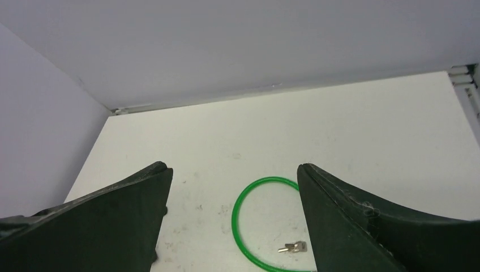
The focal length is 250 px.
Work out how far left or right the small key is from the claw. Report lengths in centimetres. Digits only. Use signs: + is left.
-11.6
How far must I push the gripper forward so the fingertips line up with the small key? Report lengths in centimetres. Digits only.
5.8
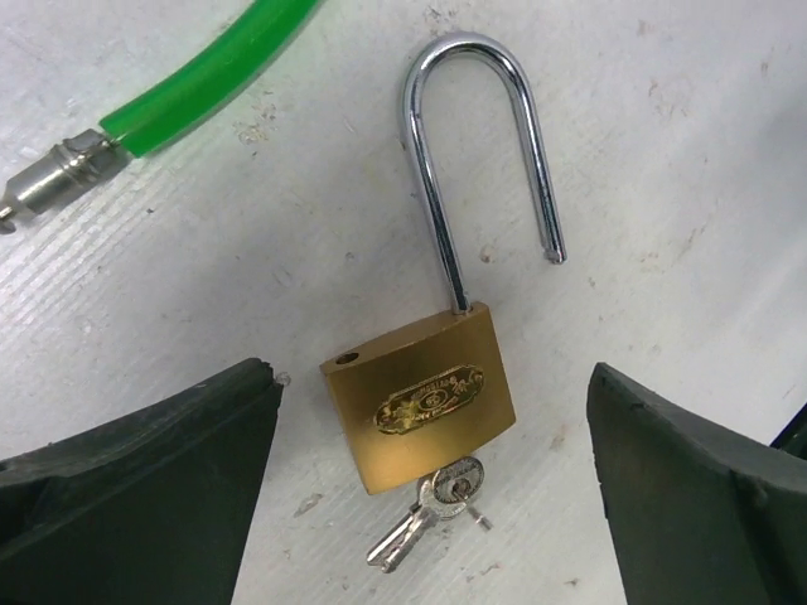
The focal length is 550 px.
Work out how far left or right the brass padlock is from the claw. Report lengths in centimetres. Digits only. Positive means left.
0.4
How far must I push the gripper forward so the fingertips line up with the brass padlock? Report lengths in centimetres. Digits only.
0.8
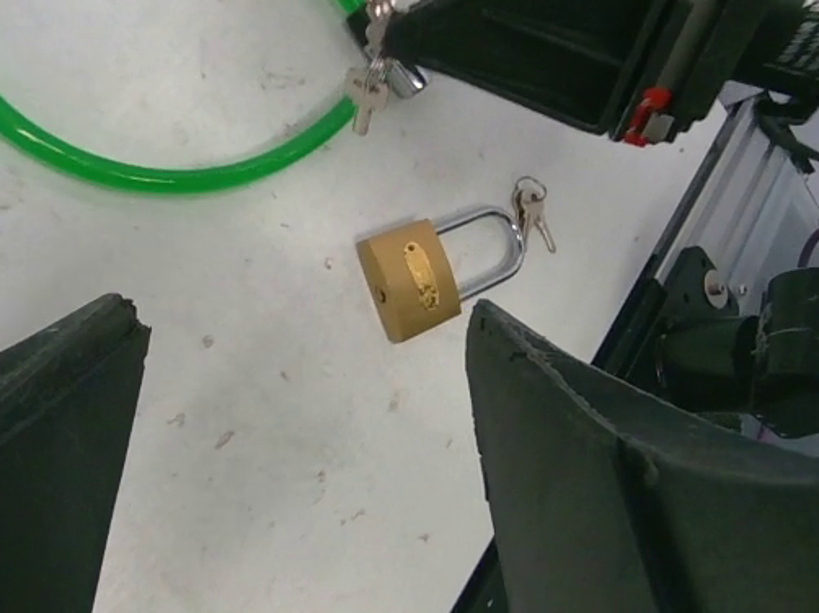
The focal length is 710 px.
Work out how far left or right the brass padlock is from the claw. Report lengths in centimetres. Digits only. Count left as positive.
-4.7
How far must I push the gripper forward so the fingertips line up with the small silver key seen at 531,193? Report lengths in centimetres. Digits only.
22.6
